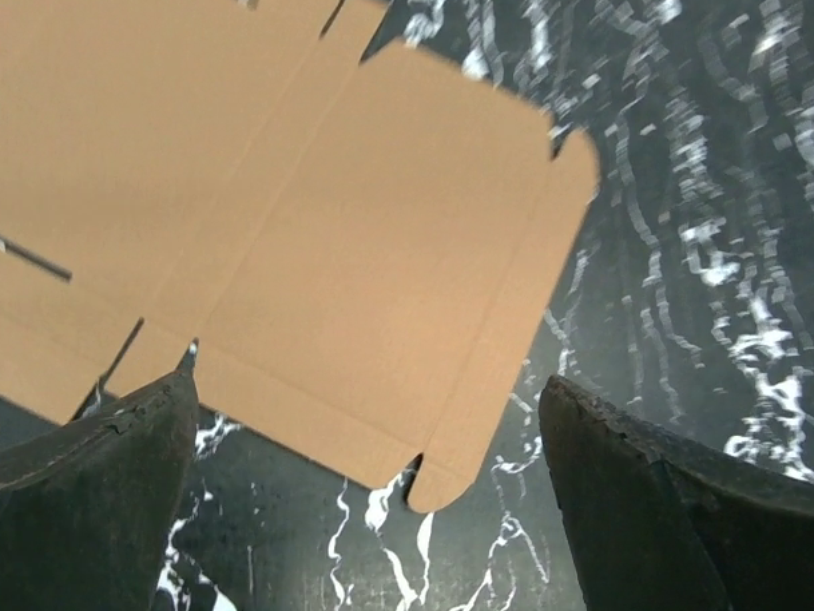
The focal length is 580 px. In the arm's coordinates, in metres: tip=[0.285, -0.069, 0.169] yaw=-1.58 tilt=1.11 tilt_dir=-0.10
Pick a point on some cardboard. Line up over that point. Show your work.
Cardboard: at (151, 159)
Where the gripper would land: (317, 411)
Error right in the image ≈ -0.094 m
Error up in the image ≈ 0.135 m
Image right, in the arm's axes = (cos(yaw), sin(yaw)) = (cos(-1.58), sin(-1.58)) = (-0.009, -1.000)
Image up, in the arm's axes = (-sin(yaw), cos(yaw)) = (1.000, -0.009)
Move = error right × image right + error up × image up = -0.094 × (-0.009, -1.000) + 0.135 × (1.000, -0.009) = (0.136, 0.093) m
Target = tip + move = (0.285, -0.069) + (0.136, 0.093) = (0.421, 0.024) m
Distance to move = √(0.136² + 0.093²) = 0.165 m
Lined up to begin with (within 0.02 m)? 0.165 ≥ 0.02, so no
